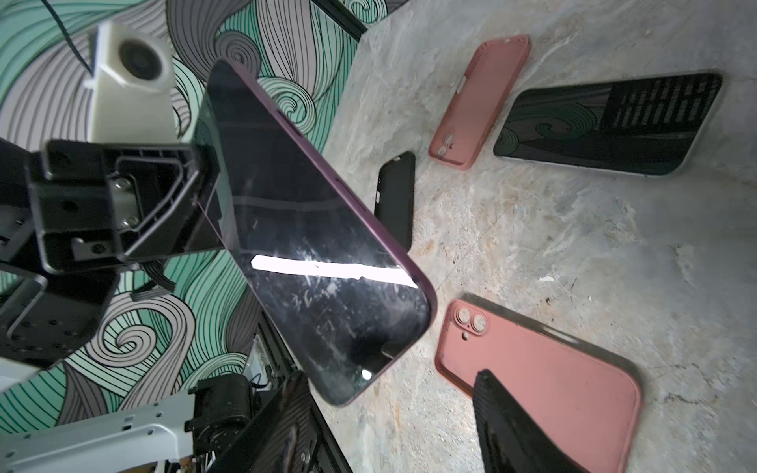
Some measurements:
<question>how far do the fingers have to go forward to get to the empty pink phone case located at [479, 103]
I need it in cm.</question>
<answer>About 29.3cm</answer>
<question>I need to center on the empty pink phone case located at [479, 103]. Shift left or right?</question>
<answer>Right</answer>
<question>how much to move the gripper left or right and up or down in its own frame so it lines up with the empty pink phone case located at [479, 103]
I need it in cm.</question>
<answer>Right: 11.4cm / up: 7.4cm</answer>
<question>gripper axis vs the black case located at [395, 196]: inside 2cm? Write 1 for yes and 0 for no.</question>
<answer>0</answer>
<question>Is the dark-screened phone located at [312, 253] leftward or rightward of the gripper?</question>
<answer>Left</answer>
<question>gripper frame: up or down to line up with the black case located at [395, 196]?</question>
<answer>Down</answer>
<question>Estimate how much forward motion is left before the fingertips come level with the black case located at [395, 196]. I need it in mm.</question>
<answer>About 317mm</answer>
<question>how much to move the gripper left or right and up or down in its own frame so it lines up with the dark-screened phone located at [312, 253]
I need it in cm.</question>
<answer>Left: 2.9cm / up: 3.3cm</answer>
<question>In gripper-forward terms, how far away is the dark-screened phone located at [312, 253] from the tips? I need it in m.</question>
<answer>About 0.029m</answer>
